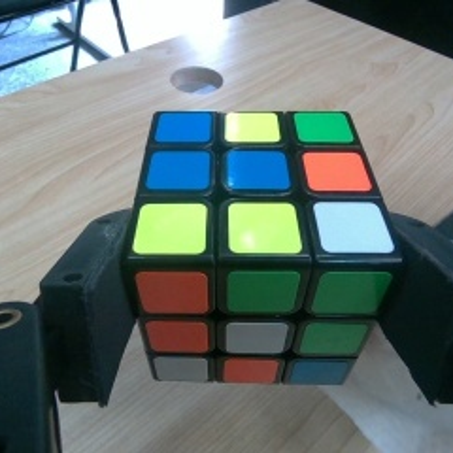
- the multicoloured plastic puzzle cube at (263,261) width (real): 5.0 centimetres
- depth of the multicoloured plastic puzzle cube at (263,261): 7.3 centimetres
